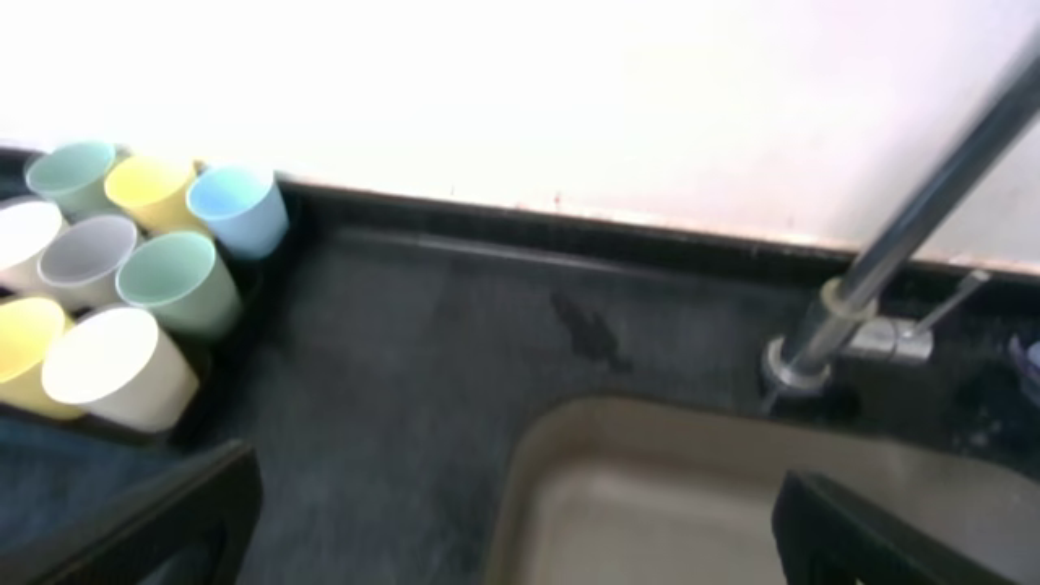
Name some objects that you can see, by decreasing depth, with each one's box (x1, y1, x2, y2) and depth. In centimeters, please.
green cup: [24, 141, 122, 221]; 50.6 cm
blue cup: [187, 166, 288, 260]; 49.8 cm
yellow cup: [104, 154, 208, 234]; 49.3 cm
green cup: [115, 231, 242, 341]; 45.3 cm
white cup: [37, 214, 141, 310]; 44.6 cm
black tray: [0, 190, 309, 448]; 43.2 cm
beige sink: [486, 398, 1040, 585]; 40.8 cm
white cup: [42, 306, 198, 432]; 38.0 cm
metal faucet: [762, 42, 1040, 396]; 37.3 cm

